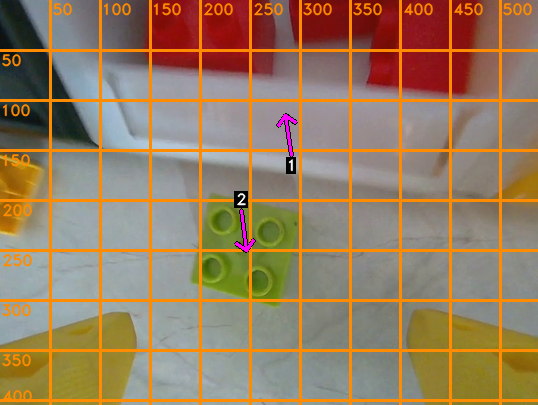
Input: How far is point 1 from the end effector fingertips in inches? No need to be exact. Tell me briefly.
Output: Point 1 lies roughly 2 in from the fingertips.
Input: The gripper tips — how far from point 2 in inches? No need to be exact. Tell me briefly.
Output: Straight-line range from the fingertips to point 2: 1 in.
